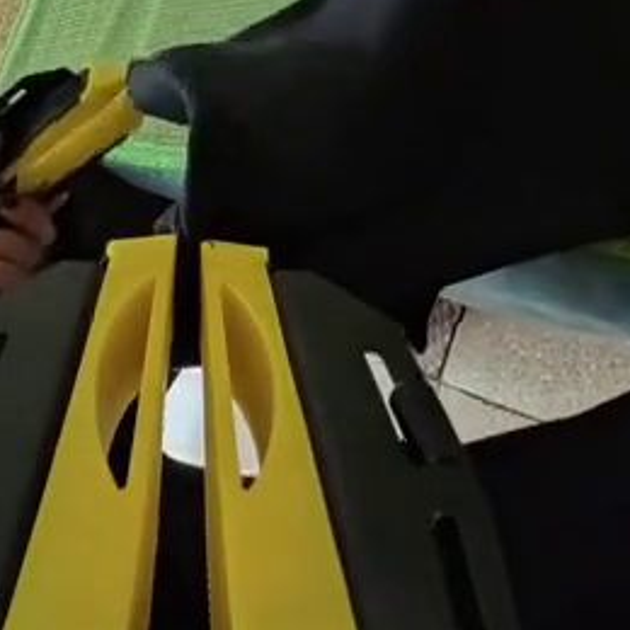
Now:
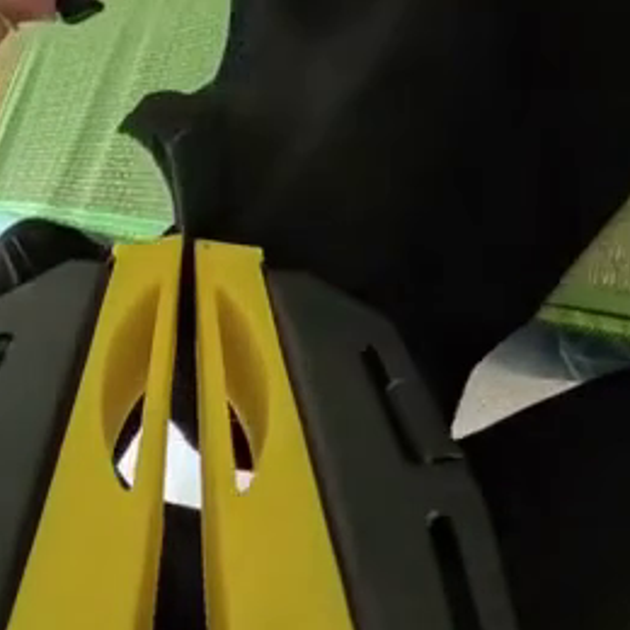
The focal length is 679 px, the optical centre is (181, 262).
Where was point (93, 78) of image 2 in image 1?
[109, 8]
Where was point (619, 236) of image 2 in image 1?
out of view
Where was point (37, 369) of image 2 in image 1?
on the gripper
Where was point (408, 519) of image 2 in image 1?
on the gripper
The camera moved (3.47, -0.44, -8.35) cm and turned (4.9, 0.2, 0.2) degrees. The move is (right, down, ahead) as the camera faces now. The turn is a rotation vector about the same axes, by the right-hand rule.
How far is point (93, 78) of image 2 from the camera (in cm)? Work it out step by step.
Same point in image 1: (109, 8)
Lens distortion: too large to triangulate
Depth ≈ 91.4 cm
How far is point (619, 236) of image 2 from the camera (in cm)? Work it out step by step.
Same point in image 1: out of view, so can't triangulate
Depth ≈ 36.1 cm
